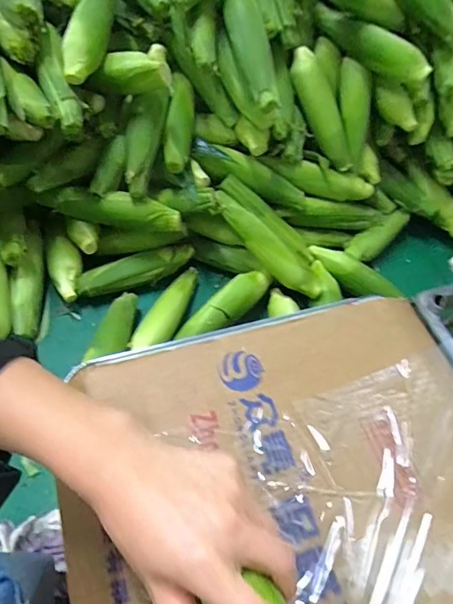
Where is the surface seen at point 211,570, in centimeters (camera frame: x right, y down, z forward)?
(-0.8, 14.1, 23.0)

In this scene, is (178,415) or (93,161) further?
(93,161)

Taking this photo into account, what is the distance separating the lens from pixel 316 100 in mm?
796

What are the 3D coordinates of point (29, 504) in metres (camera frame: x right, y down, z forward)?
(-0.264, 0.272, 0.587)

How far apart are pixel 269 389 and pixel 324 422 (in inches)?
2.22

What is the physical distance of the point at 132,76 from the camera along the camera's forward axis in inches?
25.61

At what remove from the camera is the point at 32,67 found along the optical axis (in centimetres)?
65.8

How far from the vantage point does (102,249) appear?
78.8 cm

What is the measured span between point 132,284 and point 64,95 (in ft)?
1.019

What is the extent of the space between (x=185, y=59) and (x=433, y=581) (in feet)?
2.460

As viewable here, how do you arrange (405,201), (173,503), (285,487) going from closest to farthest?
1. (173,503)
2. (285,487)
3. (405,201)

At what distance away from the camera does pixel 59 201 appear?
0.736 m

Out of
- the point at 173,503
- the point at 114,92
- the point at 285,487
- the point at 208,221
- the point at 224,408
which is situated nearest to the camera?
the point at 173,503

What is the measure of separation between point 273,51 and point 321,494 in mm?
698

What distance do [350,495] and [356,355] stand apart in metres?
0.130

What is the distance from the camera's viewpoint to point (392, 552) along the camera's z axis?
1.114ft

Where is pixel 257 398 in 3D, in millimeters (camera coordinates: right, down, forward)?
(28, 88, 398)

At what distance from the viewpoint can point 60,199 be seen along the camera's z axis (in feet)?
2.411

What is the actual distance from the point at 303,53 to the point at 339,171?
214mm

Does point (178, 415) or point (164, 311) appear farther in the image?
point (164, 311)

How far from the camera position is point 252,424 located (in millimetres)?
385

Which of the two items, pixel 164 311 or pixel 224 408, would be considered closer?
pixel 224 408

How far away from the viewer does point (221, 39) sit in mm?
719
